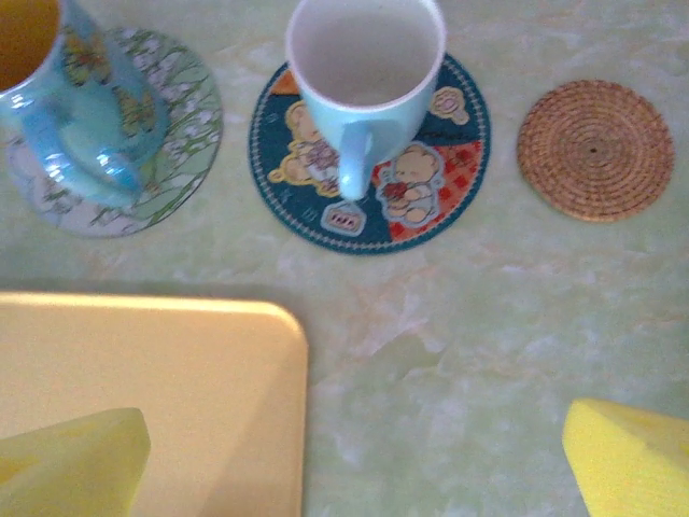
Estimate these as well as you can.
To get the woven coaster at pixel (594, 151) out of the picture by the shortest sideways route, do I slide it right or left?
right
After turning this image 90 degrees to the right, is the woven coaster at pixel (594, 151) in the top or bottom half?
bottom
